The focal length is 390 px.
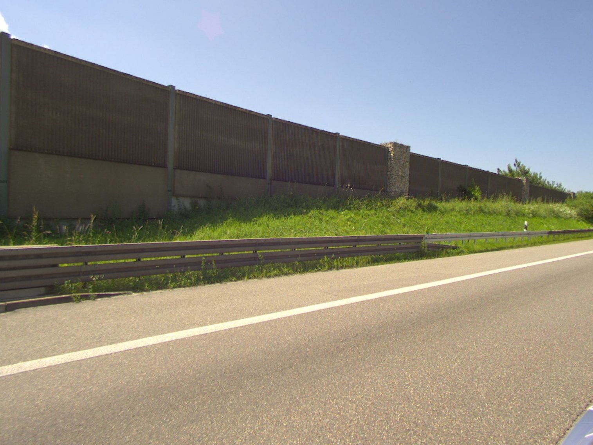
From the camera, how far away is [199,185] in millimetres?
14689

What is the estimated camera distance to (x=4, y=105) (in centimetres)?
977

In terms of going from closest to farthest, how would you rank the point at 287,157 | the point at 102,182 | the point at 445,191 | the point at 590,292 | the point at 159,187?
the point at 590,292, the point at 102,182, the point at 159,187, the point at 287,157, the point at 445,191

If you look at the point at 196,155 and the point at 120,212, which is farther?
the point at 196,155

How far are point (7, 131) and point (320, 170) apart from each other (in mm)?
13400

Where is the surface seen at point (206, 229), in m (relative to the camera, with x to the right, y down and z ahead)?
(-2.88, 0.22, 12.33)

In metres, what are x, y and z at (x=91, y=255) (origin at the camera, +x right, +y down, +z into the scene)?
(-3.84, 0.59, 7.23)

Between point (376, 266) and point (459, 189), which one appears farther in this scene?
point (459, 189)

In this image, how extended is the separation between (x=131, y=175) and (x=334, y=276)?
7.51m

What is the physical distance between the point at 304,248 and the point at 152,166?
603cm

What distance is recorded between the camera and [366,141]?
22794 mm

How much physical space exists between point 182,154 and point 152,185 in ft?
5.47

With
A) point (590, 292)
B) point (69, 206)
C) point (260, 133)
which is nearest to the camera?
point (590, 292)

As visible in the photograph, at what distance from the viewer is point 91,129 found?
1150 cm

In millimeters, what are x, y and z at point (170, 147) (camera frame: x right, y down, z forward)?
(-4531, -2601, 13796)

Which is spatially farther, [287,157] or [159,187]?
[287,157]

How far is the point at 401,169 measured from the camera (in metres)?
25.1

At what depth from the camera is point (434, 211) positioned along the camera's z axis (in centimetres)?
2491

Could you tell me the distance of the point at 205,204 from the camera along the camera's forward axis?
15.1m

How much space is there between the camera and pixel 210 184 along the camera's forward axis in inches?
592

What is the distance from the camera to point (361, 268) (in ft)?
37.1

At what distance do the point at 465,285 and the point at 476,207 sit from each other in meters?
22.8

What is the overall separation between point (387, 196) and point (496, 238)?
238 inches
